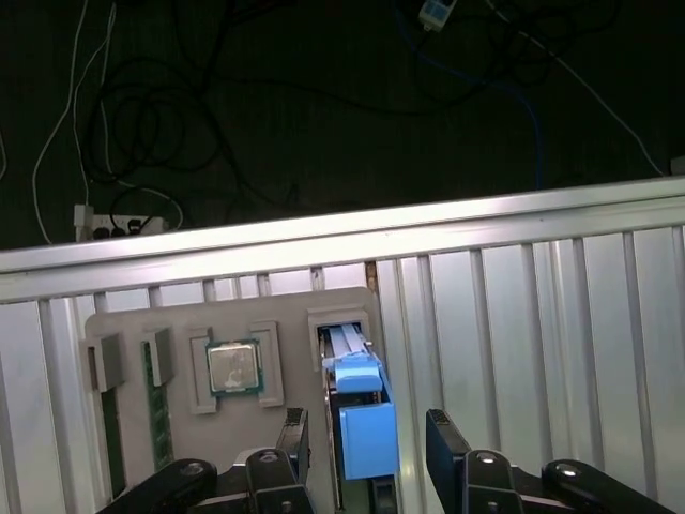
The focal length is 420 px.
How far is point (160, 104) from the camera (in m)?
1.119
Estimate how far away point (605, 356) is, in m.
0.322
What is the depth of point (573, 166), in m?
1.163
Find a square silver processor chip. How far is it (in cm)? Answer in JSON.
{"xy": [233, 363], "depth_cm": 29.0}
